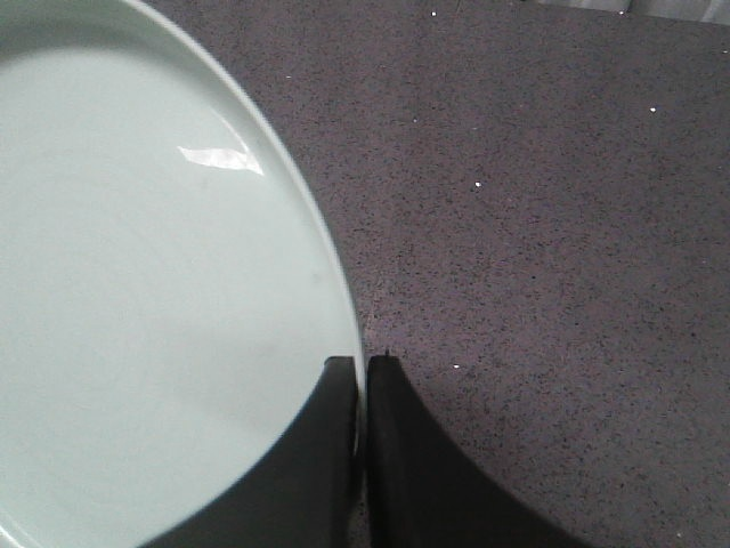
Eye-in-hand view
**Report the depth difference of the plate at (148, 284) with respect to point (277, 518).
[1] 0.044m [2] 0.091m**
2

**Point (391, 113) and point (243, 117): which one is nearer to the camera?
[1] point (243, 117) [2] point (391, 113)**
1

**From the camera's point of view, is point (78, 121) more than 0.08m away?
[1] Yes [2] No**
1

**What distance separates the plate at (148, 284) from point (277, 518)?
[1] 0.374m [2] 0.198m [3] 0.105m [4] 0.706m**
3

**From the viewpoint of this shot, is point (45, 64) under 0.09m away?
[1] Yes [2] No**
2

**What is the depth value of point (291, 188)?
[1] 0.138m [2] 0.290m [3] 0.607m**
1

